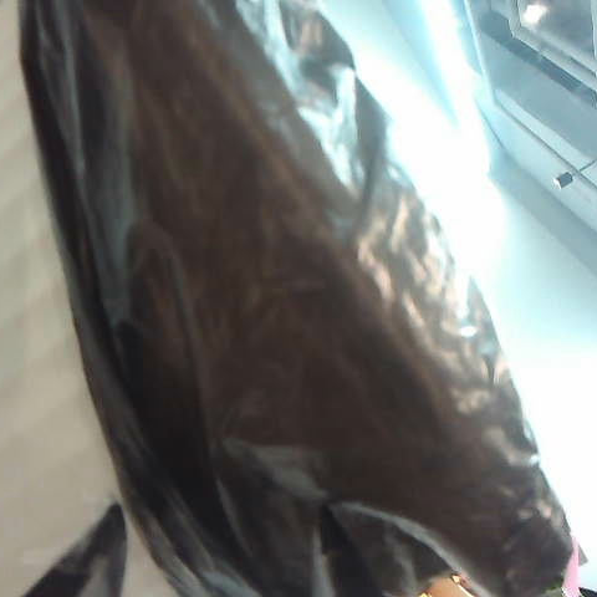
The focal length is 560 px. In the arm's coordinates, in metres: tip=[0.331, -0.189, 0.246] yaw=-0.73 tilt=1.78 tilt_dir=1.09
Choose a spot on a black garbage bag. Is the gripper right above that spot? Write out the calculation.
Black garbage bag: at (307, 403)
Going straight down, the gripper lands at: (217, 526)
Gap right in the picture ≈ -0.008 m (measured parallel to the ground, though from here the point appears right of the landing spot)
Gap up in the picture ≈ 0.000 m
Picture right, in the arm's axes = (cos(yaw), sin(yaw)) = (cos(-0.73), sin(-0.73)) = (0.745, -0.667)
Picture up, in the arm's axes = (-sin(yaw), cos(yaw)) = (0.667, 0.745)
Move = gap right × picture right + gap up × picture up = -0.008 × (0.745, -0.667) + 0.000 × (0.667, 0.745) = (-0.006, 0.005) m
Target = tip + move = (0.331, -0.189) + (-0.006, 0.005) = (0.325, -0.184) m
Distance to move = √((-0.006)² + 0.005²) = 0.008 m
Lined up (within 0.02 m)? 0.008 < 0.02, so yes
